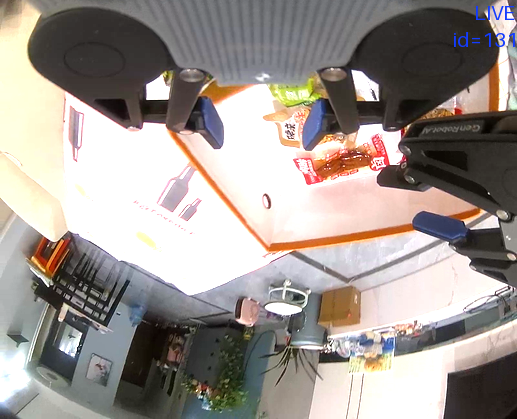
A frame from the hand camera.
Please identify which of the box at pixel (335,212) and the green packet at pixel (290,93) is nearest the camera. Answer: the green packet
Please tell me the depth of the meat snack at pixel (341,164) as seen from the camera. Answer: approximately 32.0 cm
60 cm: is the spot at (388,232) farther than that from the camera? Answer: no
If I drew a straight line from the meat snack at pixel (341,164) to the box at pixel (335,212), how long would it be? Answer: approximately 6.7 cm
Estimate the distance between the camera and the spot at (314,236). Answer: approximately 30.9 cm
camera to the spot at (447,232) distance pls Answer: approximately 13.4 cm
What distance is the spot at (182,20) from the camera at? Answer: approximately 3.7 cm
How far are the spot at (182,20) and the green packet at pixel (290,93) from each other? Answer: approximately 20.6 cm
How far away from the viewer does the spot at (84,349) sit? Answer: approximately 297.4 cm
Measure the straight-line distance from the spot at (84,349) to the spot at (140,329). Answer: approximately 143.3 cm
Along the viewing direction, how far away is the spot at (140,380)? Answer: approximately 375.3 cm
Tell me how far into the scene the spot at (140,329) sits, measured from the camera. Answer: approximately 423.0 cm
